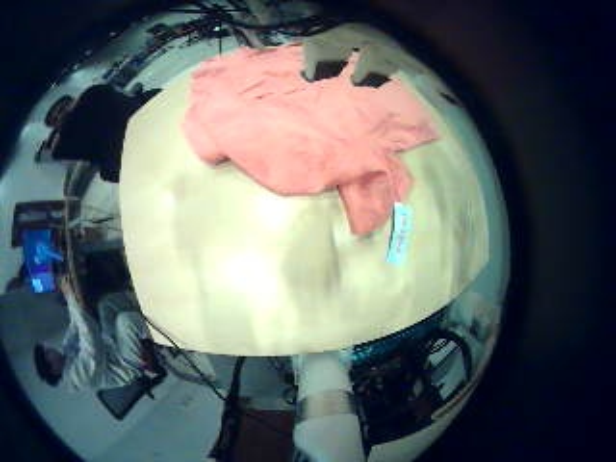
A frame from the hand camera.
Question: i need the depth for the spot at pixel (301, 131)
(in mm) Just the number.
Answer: 159

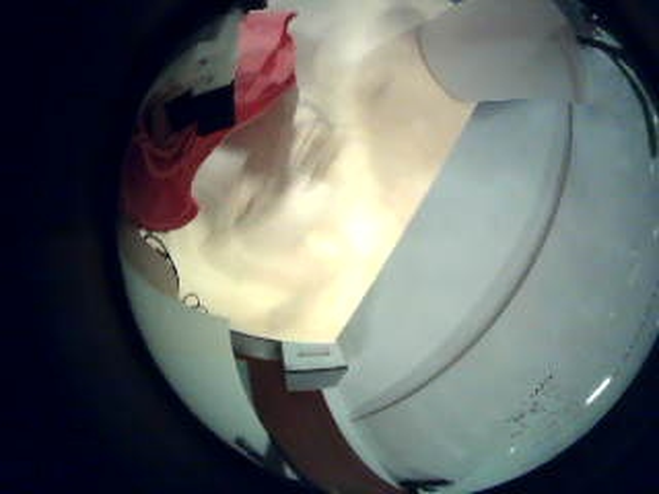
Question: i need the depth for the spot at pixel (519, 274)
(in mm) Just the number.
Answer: 423

